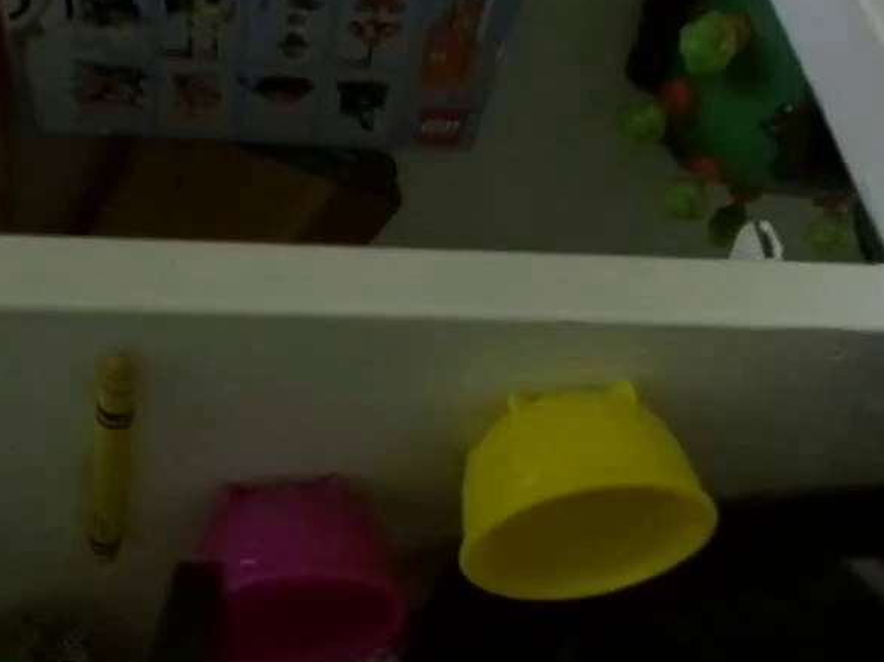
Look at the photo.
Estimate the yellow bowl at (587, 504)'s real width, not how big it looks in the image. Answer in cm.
5.3
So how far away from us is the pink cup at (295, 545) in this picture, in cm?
28.4
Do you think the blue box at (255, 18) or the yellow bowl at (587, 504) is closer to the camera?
yellow bowl
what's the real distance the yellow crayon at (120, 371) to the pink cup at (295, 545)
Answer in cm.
6.7
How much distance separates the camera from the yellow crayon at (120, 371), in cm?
24.8
